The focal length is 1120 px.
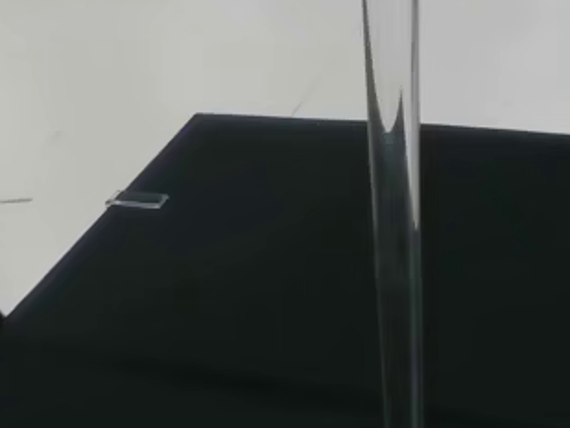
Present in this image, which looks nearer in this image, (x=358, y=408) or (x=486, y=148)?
(x=358, y=408)

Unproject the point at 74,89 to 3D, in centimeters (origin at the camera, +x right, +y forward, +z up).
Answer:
(-52.2, 278.1, 31.0)

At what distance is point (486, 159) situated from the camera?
2.859 feet

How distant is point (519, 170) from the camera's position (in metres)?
0.85

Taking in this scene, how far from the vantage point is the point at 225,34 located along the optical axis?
9.806 ft

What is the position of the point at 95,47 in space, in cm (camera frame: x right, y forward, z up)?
(-50.7, 299.8, 44.7)

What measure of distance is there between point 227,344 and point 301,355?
4.9 centimetres

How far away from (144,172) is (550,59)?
6.238 feet

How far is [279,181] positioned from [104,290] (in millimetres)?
179

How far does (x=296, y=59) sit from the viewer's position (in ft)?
9.22

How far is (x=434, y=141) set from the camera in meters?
0.91

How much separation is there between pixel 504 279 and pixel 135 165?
1746 millimetres

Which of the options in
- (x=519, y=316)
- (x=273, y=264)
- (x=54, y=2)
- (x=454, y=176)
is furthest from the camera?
(x=54, y=2)

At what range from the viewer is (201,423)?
0.64m

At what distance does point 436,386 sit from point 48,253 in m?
1.58

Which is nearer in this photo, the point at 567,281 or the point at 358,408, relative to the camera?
the point at 358,408

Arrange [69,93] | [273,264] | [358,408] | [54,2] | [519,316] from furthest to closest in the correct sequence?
[54,2]
[69,93]
[273,264]
[519,316]
[358,408]

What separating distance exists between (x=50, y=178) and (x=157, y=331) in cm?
173.0

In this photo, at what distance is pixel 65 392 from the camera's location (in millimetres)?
677

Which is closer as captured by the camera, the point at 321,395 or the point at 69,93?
the point at 321,395

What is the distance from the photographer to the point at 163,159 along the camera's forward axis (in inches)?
36.38

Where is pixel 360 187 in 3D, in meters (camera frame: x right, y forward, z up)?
(0.057, 0.855, 0.020)

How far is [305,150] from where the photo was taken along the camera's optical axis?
917 mm
